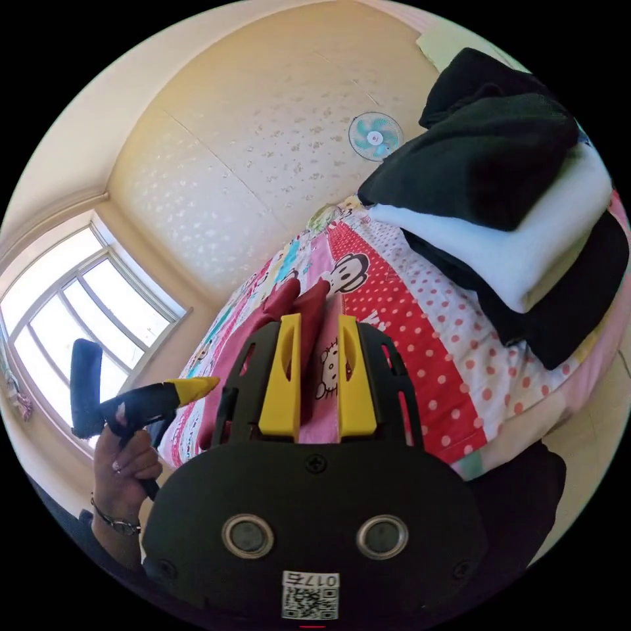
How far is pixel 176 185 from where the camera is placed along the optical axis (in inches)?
48.16

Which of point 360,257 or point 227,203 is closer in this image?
point 360,257

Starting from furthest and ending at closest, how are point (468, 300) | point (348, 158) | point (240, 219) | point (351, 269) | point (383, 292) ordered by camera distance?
point (240, 219) > point (348, 158) > point (351, 269) > point (383, 292) > point (468, 300)

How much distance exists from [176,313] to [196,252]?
2.495 feet

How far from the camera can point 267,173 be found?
122.8 centimetres

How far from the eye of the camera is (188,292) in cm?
188.5

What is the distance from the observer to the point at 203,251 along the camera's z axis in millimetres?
1669

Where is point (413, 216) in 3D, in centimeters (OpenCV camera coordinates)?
(10.4, -11.2, 16.1)

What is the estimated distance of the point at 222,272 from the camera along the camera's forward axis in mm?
1811

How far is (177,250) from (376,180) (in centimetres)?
229.5

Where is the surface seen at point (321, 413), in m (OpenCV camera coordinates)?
(0.006, 0.103, 0.191)

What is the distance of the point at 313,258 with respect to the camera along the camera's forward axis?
2.394ft

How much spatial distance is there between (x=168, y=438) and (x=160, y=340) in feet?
4.87

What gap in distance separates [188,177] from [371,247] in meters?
1.98

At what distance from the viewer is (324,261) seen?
59.7 centimetres

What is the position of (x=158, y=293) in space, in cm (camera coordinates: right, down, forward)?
(-182.9, -32.8, 166.3)

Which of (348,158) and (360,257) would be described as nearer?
(360,257)

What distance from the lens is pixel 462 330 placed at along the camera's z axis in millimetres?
148

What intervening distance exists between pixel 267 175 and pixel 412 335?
1718mm

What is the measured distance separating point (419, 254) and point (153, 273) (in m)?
2.46

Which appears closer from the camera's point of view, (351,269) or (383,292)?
(383,292)

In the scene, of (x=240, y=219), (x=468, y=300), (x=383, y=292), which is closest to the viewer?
(x=468, y=300)

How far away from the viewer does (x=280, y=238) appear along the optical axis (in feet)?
5.17
